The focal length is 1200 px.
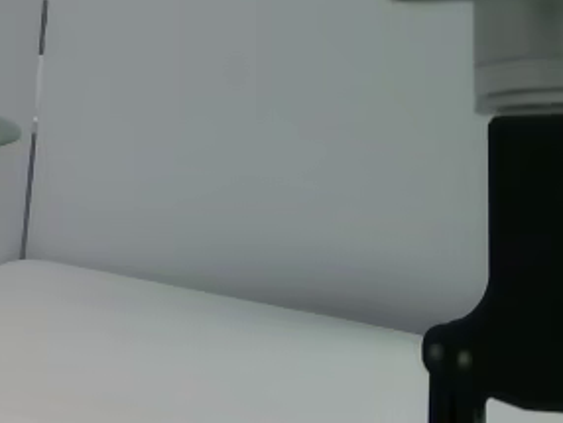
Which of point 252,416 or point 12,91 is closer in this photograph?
point 252,416

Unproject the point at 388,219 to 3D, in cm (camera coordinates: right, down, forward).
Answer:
(8.1, 0.6, 91.3)

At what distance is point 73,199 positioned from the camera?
0.957 meters

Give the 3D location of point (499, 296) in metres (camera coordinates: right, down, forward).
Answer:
(0.069, 0.027, 0.384)

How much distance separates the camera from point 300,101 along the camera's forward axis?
909 mm

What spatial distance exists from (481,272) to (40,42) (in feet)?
1.266

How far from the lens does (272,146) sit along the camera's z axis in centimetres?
91.9

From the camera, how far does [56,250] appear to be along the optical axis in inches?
38.09

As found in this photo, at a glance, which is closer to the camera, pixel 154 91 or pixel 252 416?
pixel 252 416

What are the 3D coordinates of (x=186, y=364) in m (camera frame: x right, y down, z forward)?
(-0.060, 0.097, 0.768)

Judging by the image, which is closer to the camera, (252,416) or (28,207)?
(252,416)

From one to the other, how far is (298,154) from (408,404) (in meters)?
0.243

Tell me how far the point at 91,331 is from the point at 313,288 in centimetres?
19.6

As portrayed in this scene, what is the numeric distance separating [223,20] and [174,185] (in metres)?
0.136

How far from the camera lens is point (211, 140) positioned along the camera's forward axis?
0.928m

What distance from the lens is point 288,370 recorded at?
77.8 centimetres

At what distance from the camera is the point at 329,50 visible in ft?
2.948

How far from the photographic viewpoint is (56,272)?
937 millimetres

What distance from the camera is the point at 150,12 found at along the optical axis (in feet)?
3.016

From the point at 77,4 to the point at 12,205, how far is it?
0.166 metres

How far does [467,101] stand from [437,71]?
31mm
